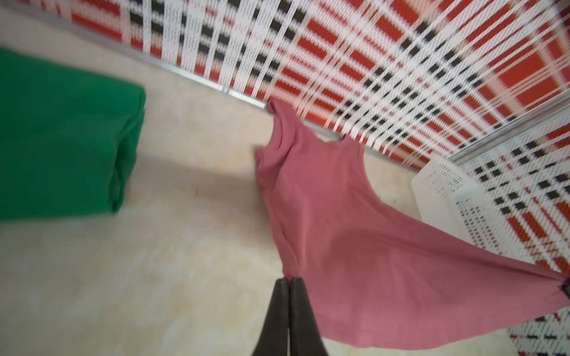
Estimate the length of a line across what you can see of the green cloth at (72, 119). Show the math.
True size: about 16.1 cm
Edges: (72, 68), (72, 215)
Size in the image = 215 - 68 = 147 px
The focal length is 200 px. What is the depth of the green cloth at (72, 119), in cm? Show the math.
Depth = focal length * true size / size in the image = 200 * 16.1 / 147 = 21.9 cm
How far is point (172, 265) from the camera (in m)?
0.232
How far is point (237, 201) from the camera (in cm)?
31.2
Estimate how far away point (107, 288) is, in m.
0.197
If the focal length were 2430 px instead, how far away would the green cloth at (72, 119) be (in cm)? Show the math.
Depth = focal length * true size / size in the image = 2430 * 16.1 / 147 = 266.1 cm
